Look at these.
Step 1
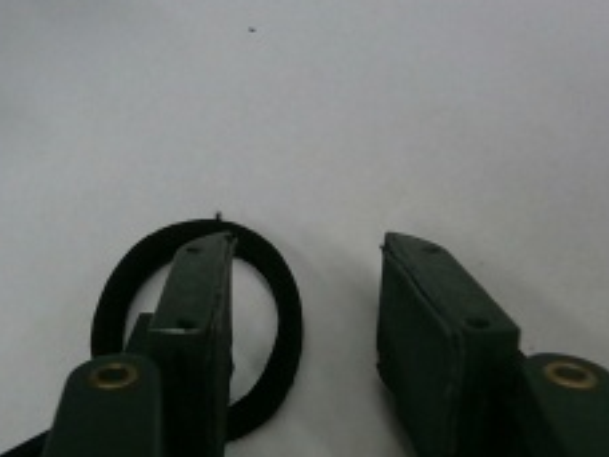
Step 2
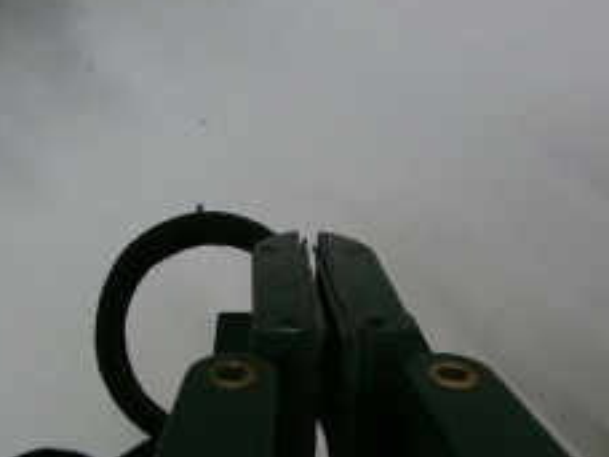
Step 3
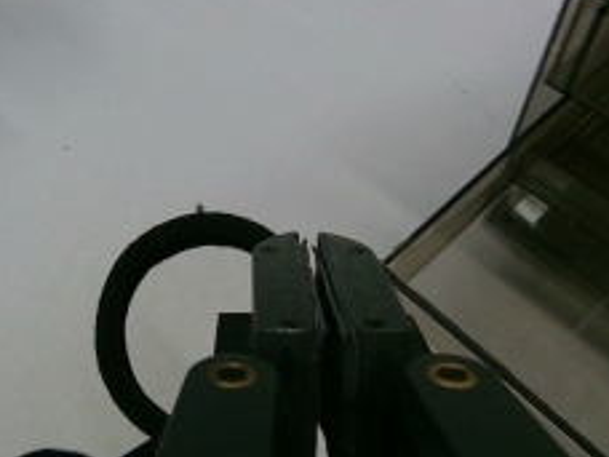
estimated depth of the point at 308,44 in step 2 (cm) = 24.4
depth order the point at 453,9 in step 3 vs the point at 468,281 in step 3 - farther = point at 453,9 in step 3
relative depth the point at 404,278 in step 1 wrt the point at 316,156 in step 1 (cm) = -5.4
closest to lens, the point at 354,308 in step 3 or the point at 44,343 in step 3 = point at 354,308 in step 3
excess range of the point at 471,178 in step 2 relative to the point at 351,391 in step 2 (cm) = 12.8
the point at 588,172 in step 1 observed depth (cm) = 12.6
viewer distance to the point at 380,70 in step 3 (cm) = 28.5
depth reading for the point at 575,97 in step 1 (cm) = 13.6
